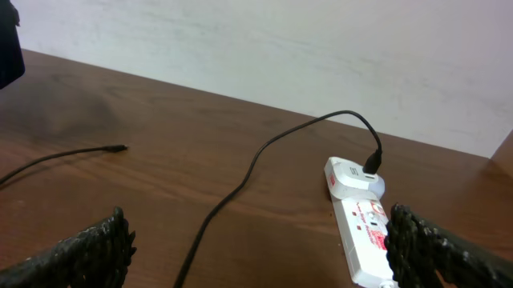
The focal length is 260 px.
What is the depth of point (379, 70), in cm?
55.9
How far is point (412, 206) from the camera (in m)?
0.392
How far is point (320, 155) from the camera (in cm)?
47.0
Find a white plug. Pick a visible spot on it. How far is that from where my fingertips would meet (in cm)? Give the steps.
Where the fingertips would meet: pixel (253, 238), depth ≈ 9.5 cm
White plug: pixel (357, 187), depth ≈ 33.9 cm
Ahead = object depth - fingertip depth = 33.9 - 9.5 = 24.4 cm
Right of the fingertips ≈ 13.4 cm
Down from the fingertips ≈ 2.4 cm
Total distance = √(ahead² + right² + down²) = √(24.4² + 13.4² + 2.4²) = 27.9 cm
